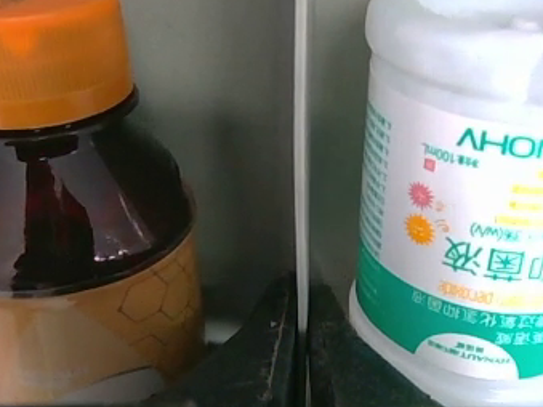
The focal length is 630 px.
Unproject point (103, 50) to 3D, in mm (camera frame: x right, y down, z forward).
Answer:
(-29, -27, 113)

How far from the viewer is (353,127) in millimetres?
165

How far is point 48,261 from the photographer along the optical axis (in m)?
0.116

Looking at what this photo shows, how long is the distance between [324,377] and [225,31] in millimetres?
97

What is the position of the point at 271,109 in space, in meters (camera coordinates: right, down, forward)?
(0.000, -0.024, 0.164)

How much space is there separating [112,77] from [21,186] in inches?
1.00

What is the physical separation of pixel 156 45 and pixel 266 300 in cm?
7.3

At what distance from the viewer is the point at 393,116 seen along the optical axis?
0.117m

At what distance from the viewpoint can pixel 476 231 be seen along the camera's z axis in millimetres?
115

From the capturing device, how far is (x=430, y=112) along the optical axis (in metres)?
0.110

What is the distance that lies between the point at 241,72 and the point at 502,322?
3.42 inches

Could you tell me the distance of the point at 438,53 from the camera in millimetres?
104

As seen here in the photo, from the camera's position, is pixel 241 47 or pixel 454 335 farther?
pixel 241 47

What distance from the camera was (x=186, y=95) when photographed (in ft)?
0.539

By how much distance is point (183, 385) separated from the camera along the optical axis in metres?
0.082

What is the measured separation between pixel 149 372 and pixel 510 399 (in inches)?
3.08

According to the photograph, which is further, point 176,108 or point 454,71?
point 176,108

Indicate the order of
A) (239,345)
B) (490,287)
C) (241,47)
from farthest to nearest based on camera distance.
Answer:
(241,47), (490,287), (239,345)

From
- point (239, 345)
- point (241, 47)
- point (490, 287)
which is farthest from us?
point (241, 47)

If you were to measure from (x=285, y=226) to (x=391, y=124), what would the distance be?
0.069 meters

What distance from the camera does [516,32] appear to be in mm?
100

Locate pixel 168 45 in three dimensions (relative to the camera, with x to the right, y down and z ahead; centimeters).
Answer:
(-2.5, -3.9, 15.8)
